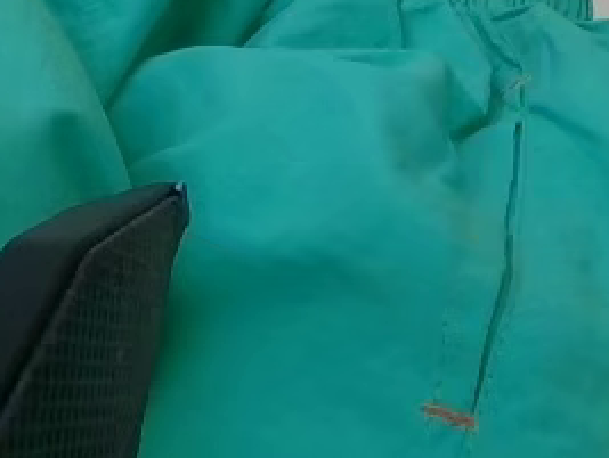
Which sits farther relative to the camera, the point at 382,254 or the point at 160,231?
the point at 382,254

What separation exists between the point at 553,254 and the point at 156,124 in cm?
8.4

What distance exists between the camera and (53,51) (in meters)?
0.174

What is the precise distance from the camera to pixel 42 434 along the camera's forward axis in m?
0.070

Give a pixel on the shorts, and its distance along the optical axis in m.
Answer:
(363,265), 0.162 m

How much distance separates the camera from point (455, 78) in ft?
0.763

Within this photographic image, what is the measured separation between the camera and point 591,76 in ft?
0.748

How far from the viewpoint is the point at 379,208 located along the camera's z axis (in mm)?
169

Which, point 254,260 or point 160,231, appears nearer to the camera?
point 160,231

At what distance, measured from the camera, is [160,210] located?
99 millimetres

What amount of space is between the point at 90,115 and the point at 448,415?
81mm

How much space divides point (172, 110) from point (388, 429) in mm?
81

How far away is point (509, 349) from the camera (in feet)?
0.513

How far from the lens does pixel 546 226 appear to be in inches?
7.21

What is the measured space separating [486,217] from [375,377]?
47 mm

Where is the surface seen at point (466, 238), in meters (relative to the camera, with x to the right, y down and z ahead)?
(0.032, 0.002, 0.173)

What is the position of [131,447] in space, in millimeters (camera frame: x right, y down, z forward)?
(-16, 20, 89)
